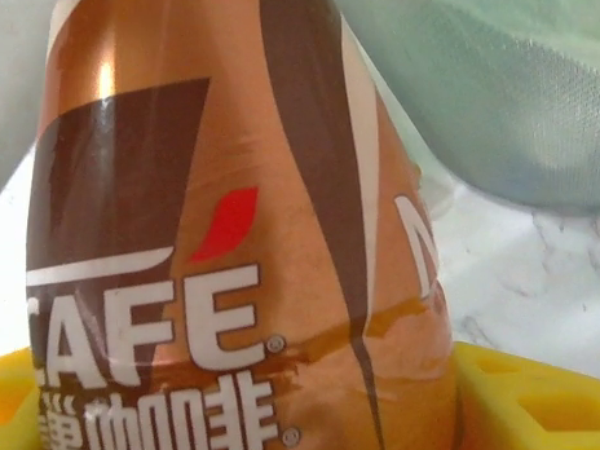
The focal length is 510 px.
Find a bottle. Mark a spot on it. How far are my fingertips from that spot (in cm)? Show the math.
Where the fingertips would meet: at (286, 359), depth ≈ 9.3 cm
Bottle: at (235, 300), depth ≈ 5.8 cm
Forward = object depth − fingertip depth = 5.8 − 9.3 = -3.5 cm
Right of the fingertips ≈ -0.6 cm
Down from the fingertips ≈ -2.0 cm
Distance = √(forward² + right² + down²) = √((-3.5)² + (-0.6)² + (-2.0)²) = 4.1 cm
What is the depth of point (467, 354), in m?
0.080
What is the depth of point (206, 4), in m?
0.061
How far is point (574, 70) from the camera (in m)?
0.174
